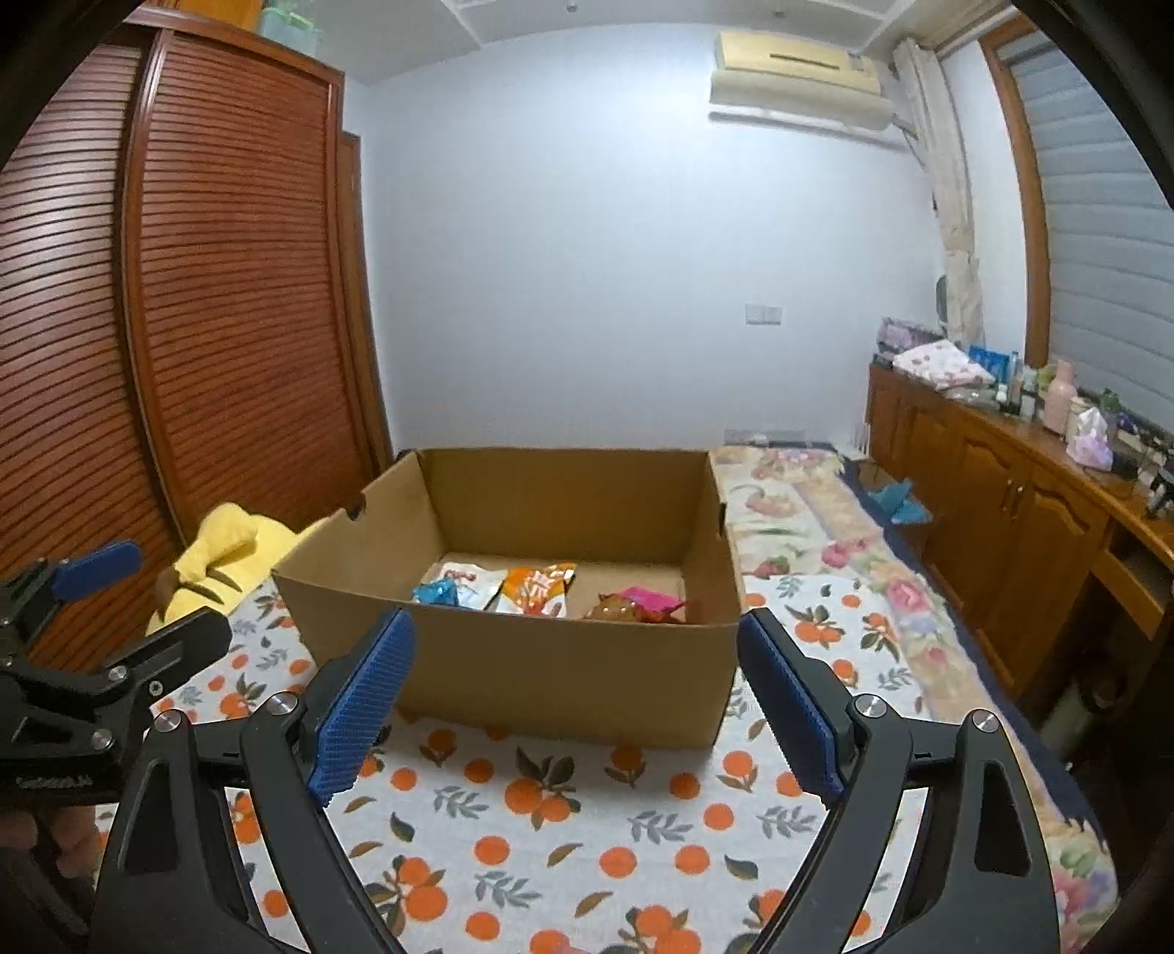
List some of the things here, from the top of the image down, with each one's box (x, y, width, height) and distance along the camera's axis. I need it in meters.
cardboard box: [273, 448, 467, 300], 0.447 m
yellow plush toy: [147, 503, 171, 133], 0.596 m
white snack bag: [426, 562, 81, 48], 0.427 m
orange snack bag: [496, 563, 79, 54], 0.395 m
blue snack package: [413, 578, 46, 28], 0.377 m
pink snack package: [619, 586, 66, 30], 0.379 m

